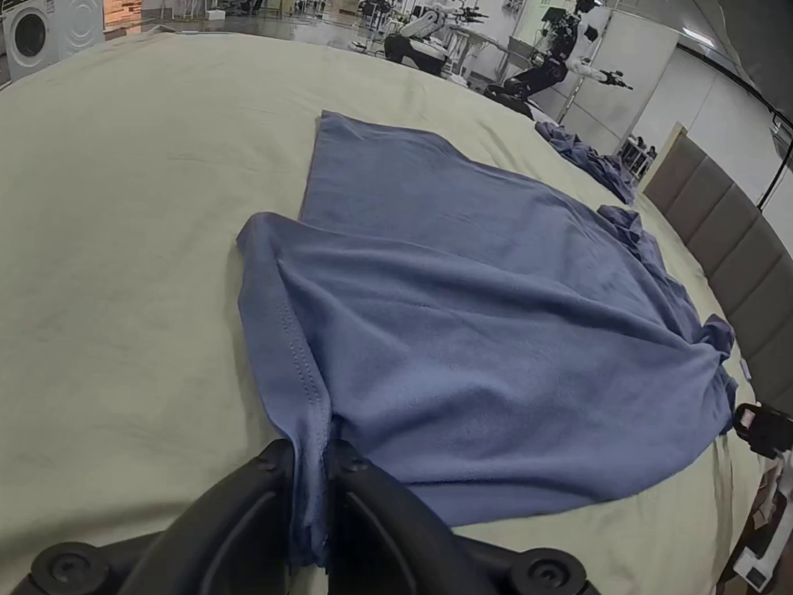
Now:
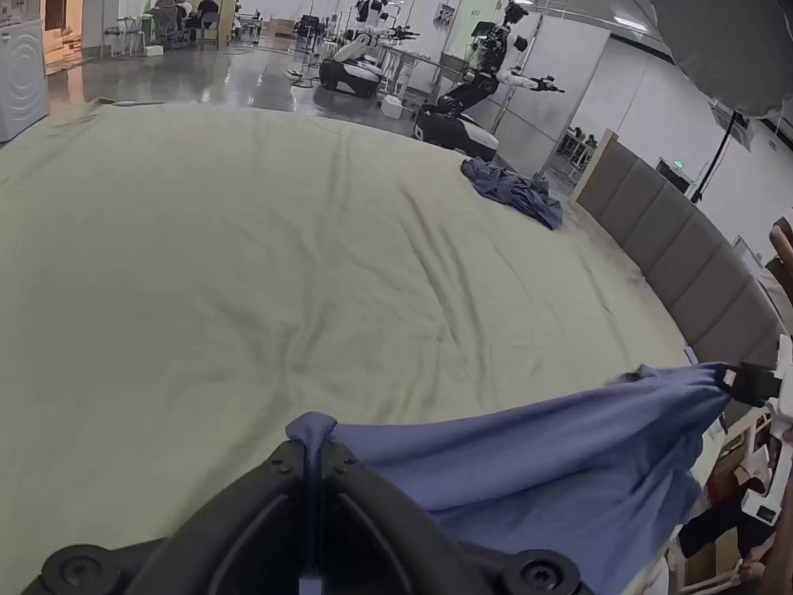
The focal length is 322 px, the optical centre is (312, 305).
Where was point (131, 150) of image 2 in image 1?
[189, 56]
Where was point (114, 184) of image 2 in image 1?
[167, 74]
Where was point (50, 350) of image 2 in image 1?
[49, 188]
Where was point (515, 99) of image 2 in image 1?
[582, 92]
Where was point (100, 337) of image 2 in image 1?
[114, 175]
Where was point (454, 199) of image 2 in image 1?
[533, 147]
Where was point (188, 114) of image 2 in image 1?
[252, 41]
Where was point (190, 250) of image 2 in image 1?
[245, 117]
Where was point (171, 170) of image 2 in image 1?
[230, 68]
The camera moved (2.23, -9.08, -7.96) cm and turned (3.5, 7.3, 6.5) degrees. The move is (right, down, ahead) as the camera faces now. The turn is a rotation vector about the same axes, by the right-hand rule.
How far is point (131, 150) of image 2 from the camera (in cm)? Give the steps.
Match in image 1: (189, 56)
Lens distortion: too large to triangulate
Depth by eye ≈ 50.7 cm
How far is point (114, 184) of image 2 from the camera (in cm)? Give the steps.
Match in image 1: (167, 74)
Lens distortion: too large to triangulate
Depth by eye ≈ 41.8 cm
